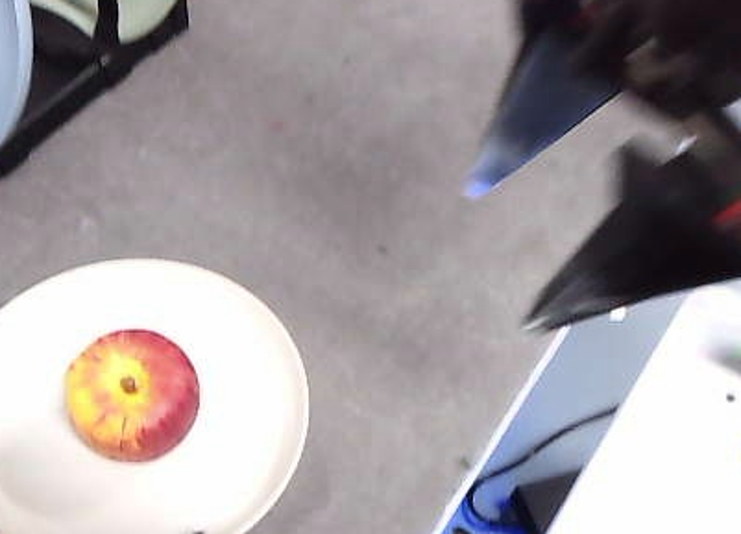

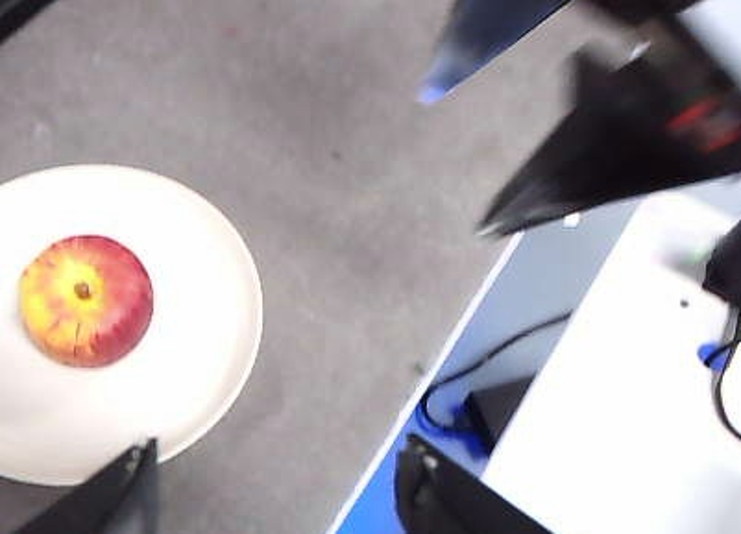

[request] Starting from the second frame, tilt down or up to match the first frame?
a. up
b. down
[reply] a
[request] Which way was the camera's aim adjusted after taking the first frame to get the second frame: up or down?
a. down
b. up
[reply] a
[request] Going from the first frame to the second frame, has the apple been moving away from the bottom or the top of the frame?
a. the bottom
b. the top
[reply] a
